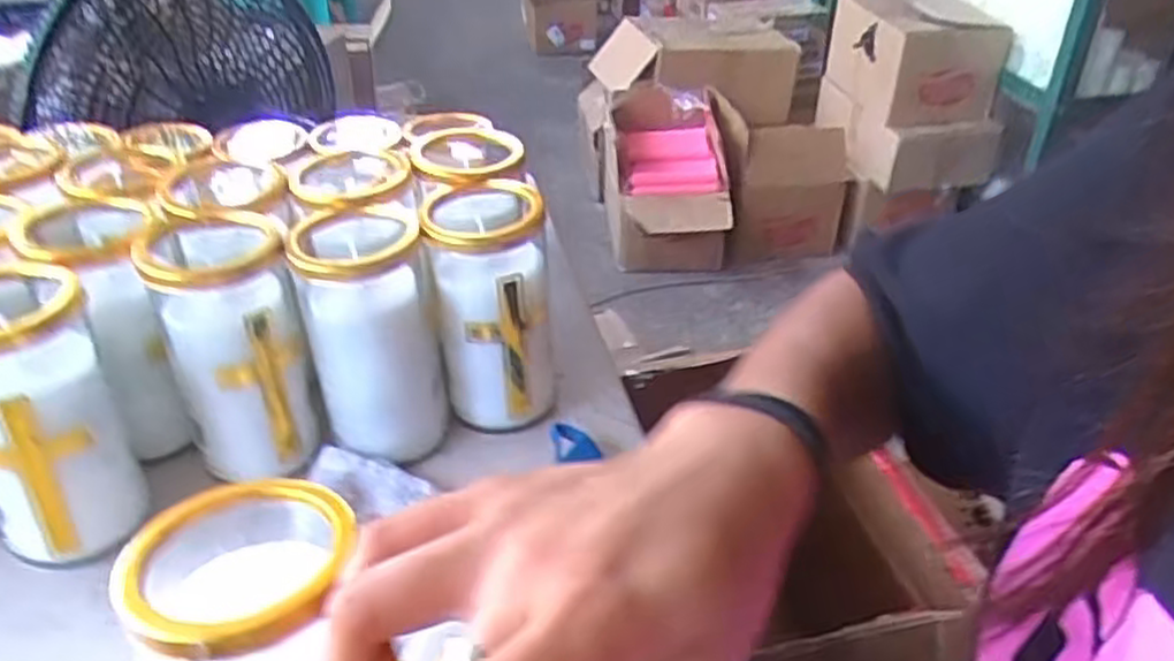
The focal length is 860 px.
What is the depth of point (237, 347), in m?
0.439
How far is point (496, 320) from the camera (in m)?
0.474
